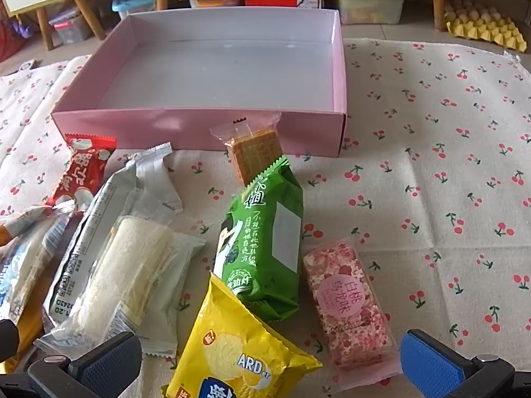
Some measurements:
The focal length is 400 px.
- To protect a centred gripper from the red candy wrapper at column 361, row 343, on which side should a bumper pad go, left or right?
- Right
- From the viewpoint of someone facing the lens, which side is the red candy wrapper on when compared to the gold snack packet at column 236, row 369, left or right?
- Left
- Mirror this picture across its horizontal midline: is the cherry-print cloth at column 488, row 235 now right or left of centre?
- Right
